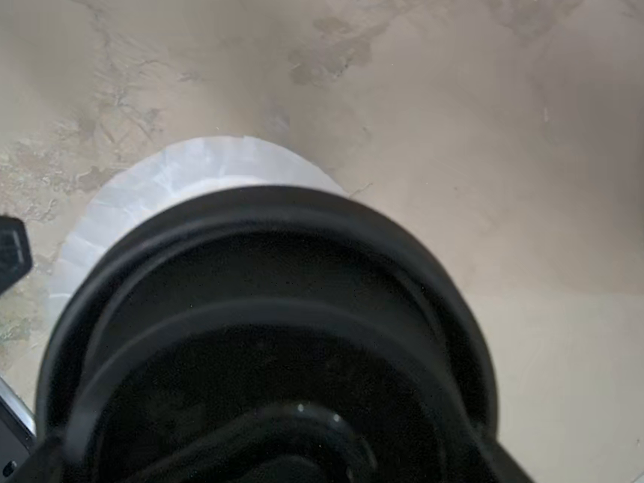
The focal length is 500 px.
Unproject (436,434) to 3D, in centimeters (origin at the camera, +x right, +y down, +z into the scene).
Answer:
(1.8, 2.8, 9.0)

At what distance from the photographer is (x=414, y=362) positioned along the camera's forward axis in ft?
0.275

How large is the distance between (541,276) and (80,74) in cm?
35.2

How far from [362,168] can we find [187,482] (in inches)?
11.26

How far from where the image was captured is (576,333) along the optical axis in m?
0.360

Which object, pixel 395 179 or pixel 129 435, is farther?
pixel 395 179

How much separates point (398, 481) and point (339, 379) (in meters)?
0.021

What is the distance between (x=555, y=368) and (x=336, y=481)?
0.309 m

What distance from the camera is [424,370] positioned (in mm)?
84

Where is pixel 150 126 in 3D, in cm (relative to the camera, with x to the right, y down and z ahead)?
(-12.6, -7.9, 35.3)

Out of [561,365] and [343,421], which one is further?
[561,365]

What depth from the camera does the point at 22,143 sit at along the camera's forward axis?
352 mm

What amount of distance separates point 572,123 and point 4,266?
0.349m

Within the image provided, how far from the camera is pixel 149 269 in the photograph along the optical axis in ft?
0.296

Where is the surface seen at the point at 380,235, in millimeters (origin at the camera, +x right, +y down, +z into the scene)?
(10, -2, 93)

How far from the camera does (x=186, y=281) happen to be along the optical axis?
0.084 metres

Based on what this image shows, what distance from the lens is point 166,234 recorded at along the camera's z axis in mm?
88

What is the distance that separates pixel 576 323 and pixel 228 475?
325 millimetres

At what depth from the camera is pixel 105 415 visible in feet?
0.267

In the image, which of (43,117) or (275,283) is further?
(43,117)

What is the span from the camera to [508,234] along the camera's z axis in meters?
0.358
